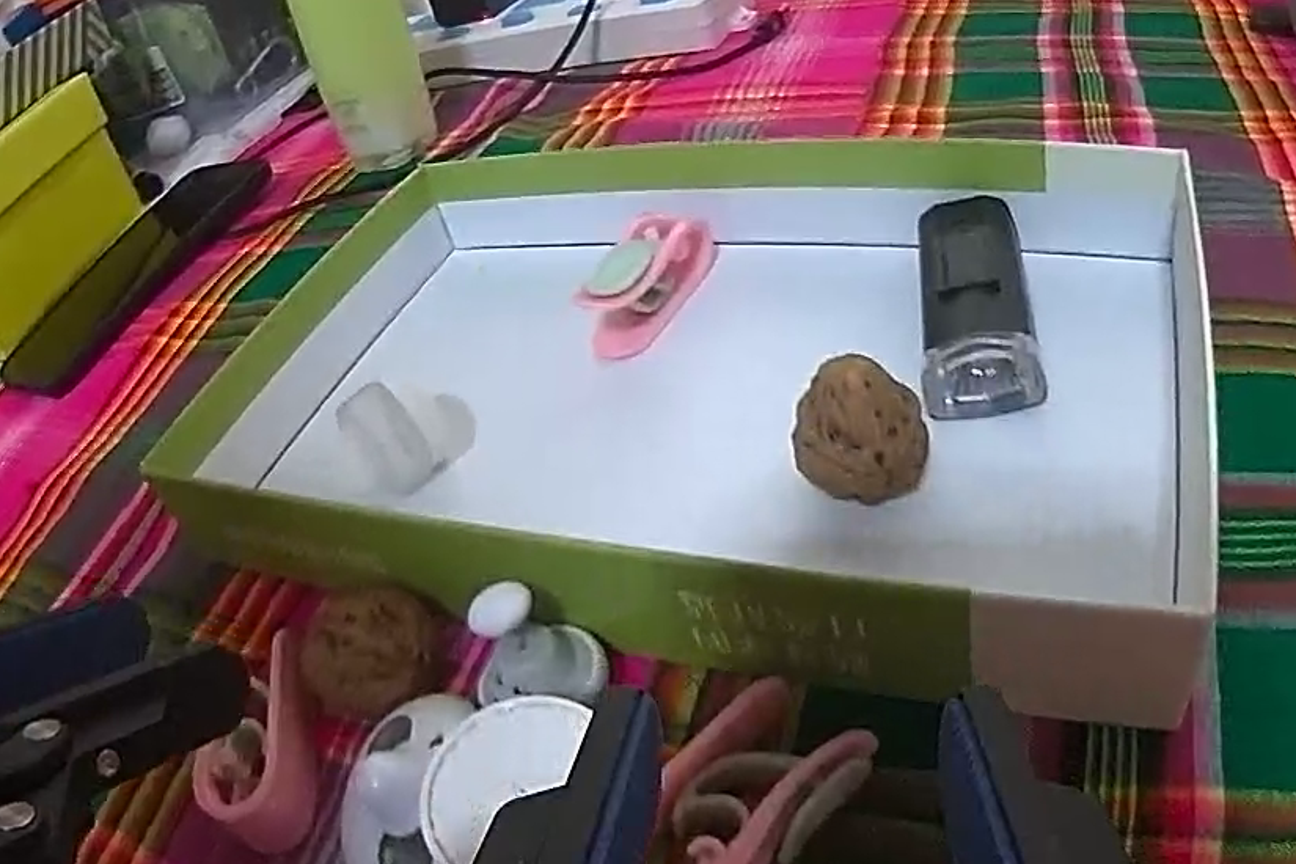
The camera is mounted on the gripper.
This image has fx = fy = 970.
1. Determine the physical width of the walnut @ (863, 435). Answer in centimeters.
~2.6 centimeters
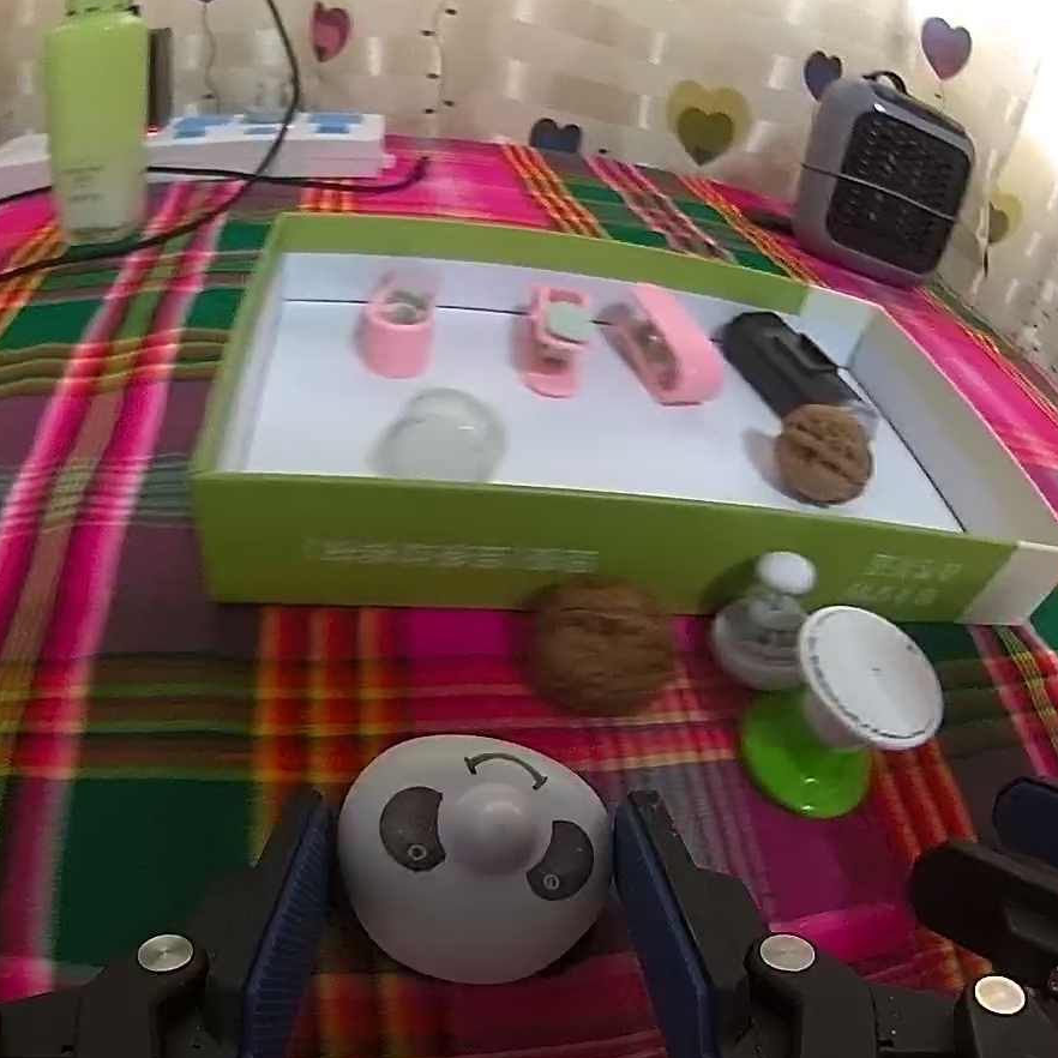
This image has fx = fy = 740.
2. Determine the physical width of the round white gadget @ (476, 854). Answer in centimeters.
~4.2 centimeters
